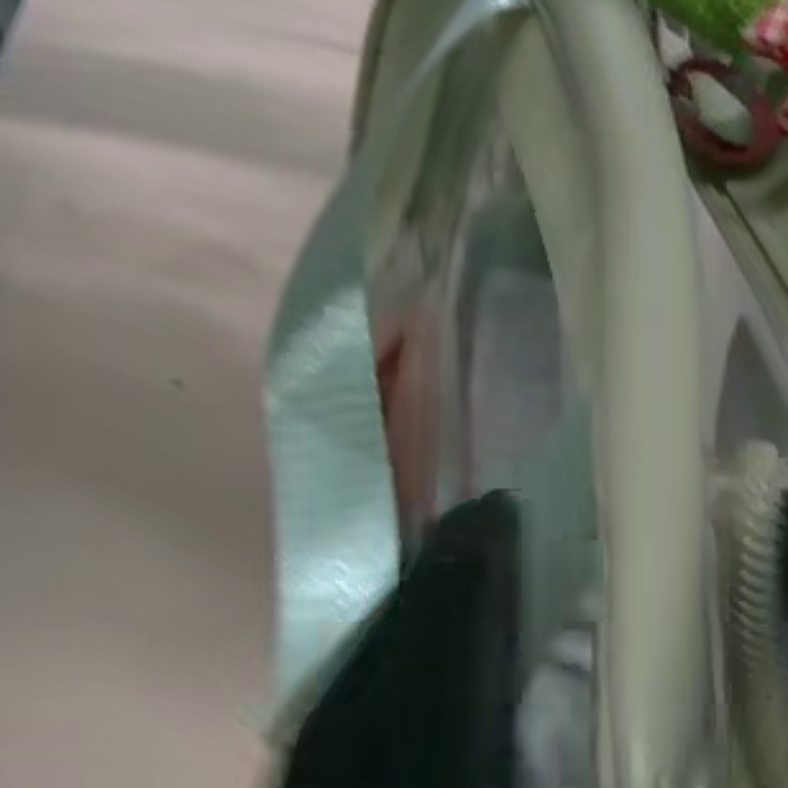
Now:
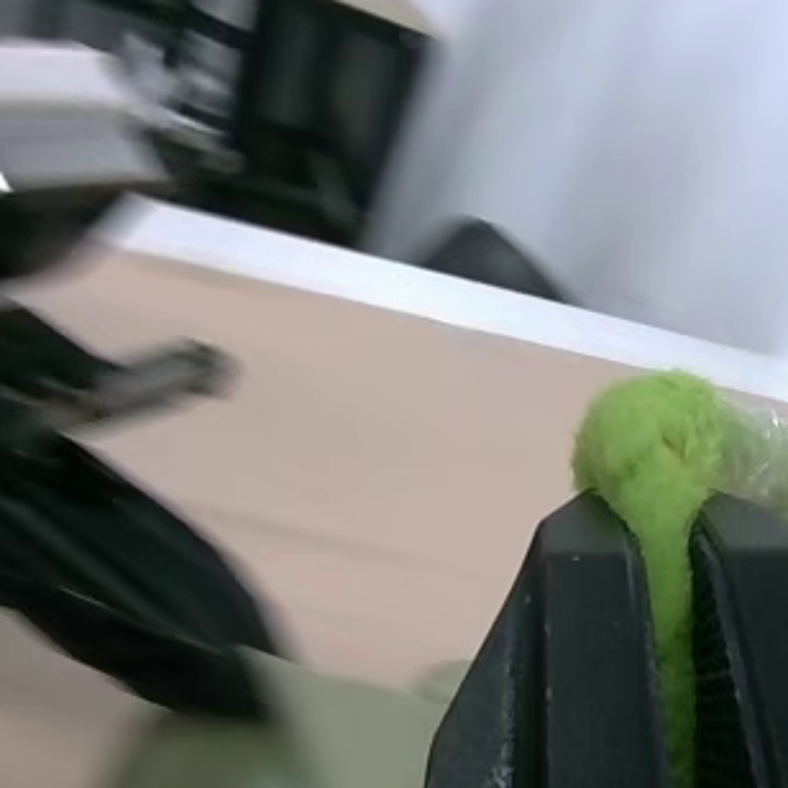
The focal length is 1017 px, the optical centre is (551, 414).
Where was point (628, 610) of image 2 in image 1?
on the gripper
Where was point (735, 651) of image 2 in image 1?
on the gripper
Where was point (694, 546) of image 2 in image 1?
on the gripper
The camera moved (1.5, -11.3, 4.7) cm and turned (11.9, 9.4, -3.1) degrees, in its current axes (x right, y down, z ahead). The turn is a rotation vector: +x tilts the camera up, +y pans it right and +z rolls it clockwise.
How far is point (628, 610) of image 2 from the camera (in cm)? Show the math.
Match in image 1: it moves with the camera, so can't triangulate
Depth ≈ 7.3 cm
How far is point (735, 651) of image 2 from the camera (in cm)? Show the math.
Match in image 1: it moves with the camera, so can't triangulate
Depth ≈ 7.1 cm
